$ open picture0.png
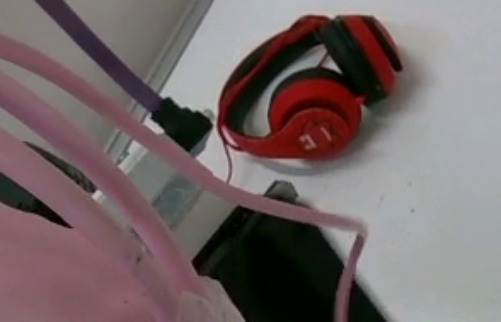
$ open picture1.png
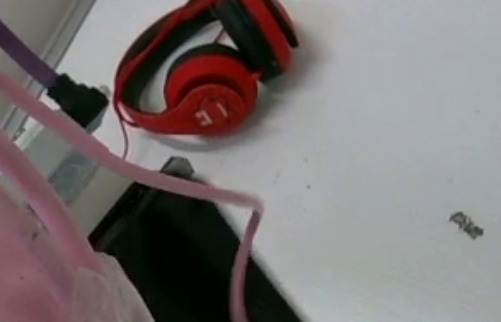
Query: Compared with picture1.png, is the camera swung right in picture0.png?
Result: No
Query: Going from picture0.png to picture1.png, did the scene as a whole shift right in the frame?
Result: No
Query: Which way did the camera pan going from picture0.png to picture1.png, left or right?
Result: Right
